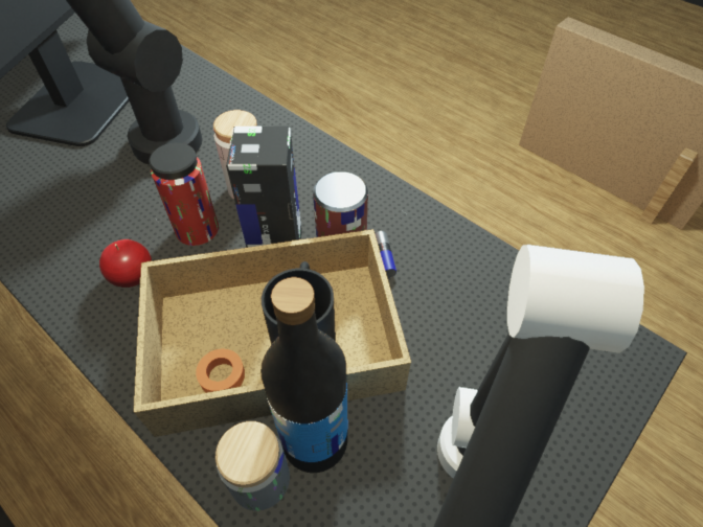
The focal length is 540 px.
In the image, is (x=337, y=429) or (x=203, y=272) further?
(x=203, y=272)

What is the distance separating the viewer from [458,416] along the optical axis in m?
0.52

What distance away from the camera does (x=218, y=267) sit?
0.71 m

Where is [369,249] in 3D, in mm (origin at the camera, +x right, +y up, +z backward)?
(25, 19, -732)

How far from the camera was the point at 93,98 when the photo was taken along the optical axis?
3.273ft

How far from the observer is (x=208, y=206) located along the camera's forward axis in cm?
76.1

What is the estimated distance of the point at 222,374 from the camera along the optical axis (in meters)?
0.67

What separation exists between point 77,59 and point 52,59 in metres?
0.18

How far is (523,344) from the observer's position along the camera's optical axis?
1.051 feet

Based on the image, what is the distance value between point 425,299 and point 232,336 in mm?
263

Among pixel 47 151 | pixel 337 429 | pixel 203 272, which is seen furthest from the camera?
pixel 47 151

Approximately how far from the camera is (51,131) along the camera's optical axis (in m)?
0.94

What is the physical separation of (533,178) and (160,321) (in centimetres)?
178.9

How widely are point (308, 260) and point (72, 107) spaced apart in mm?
578

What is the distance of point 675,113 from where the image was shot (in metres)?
1.74

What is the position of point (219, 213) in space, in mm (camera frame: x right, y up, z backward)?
(-205, 77, -840)

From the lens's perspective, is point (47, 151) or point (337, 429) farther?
point (47, 151)

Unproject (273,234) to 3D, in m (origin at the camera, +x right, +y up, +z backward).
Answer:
(-0.103, 0.038, -0.717)

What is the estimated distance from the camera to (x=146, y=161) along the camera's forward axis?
2.937 ft

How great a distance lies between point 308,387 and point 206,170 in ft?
1.83

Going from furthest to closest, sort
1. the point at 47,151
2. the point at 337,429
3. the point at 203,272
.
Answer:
the point at 47,151, the point at 203,272, the point at 337,429

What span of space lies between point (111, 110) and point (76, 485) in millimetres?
1023
